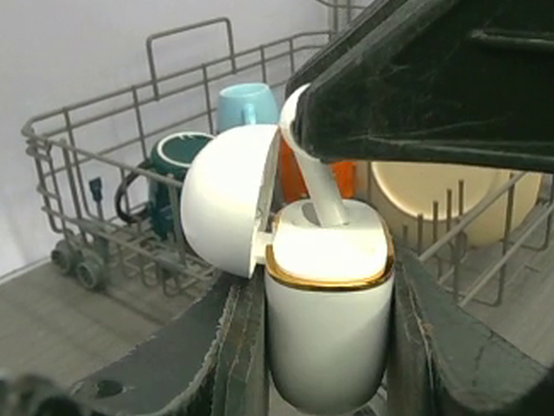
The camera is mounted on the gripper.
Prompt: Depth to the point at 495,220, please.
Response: around 23 in

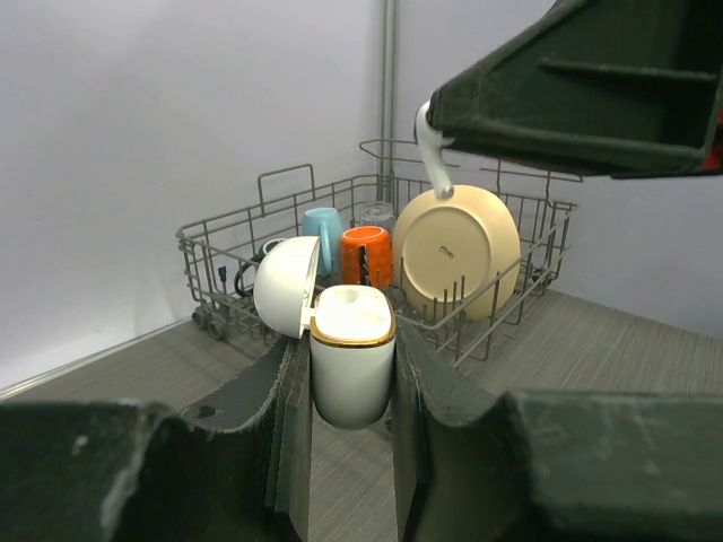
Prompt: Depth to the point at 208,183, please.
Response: around 28 in

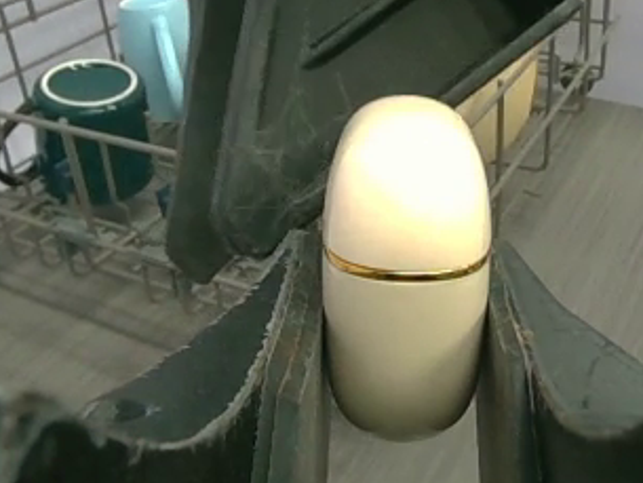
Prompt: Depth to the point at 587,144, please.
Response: around 30 in

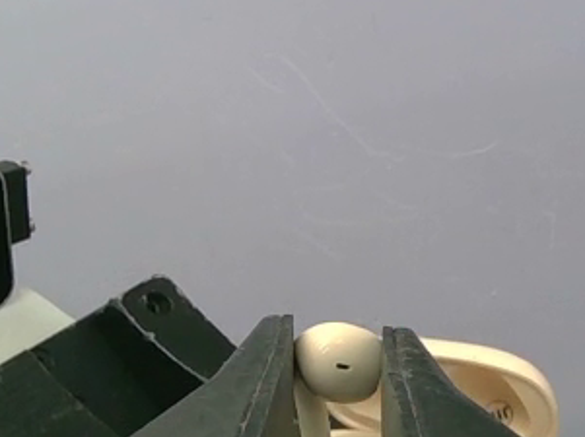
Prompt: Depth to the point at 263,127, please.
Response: around 23 in

